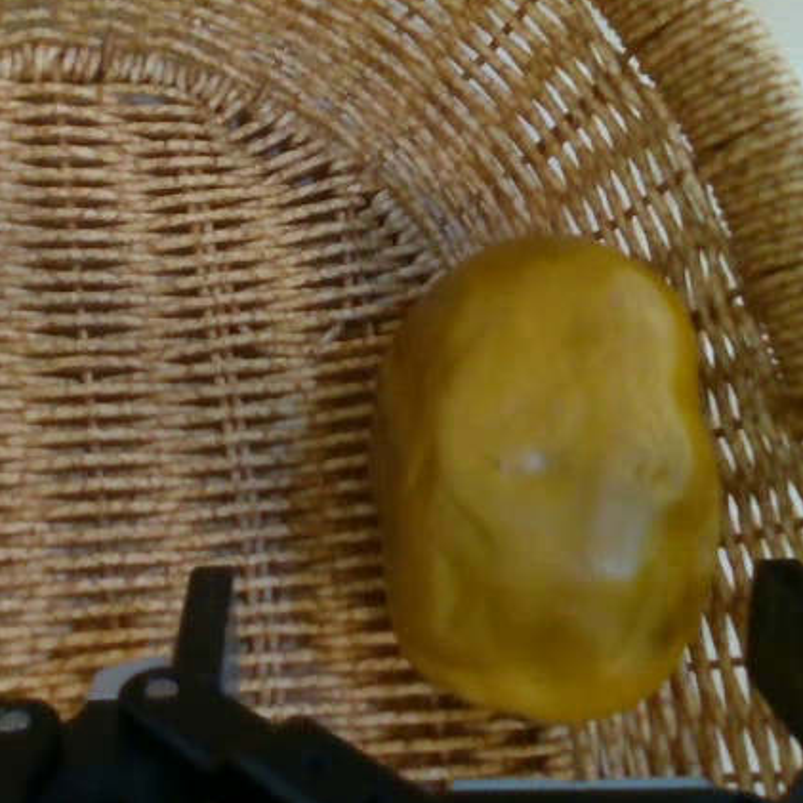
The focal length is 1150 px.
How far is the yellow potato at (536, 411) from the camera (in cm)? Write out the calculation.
True size ≈ 8.9 cm
Opposite edges: (516, 242), (575, 719)
Size in pixels = √((575 - 516)² + (719 - 242)²) = 481 px
Distance from the camera = focal length × true size / size in pixels = 1150 × 8.9 / 481 = 21.3 cm
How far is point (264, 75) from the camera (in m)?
0.271
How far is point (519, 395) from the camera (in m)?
0.202
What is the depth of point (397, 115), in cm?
27.1
